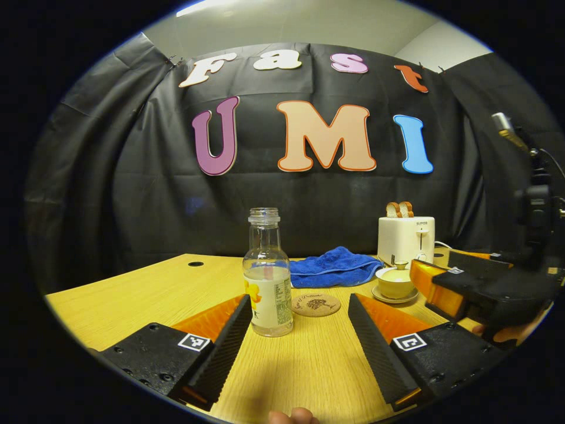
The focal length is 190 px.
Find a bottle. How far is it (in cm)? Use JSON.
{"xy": [265, 259], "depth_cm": 21.6}
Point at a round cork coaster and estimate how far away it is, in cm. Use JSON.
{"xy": [315, 304], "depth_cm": 31.7}
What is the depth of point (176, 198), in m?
0.660
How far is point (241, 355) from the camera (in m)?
0.169
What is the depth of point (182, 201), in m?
0.662
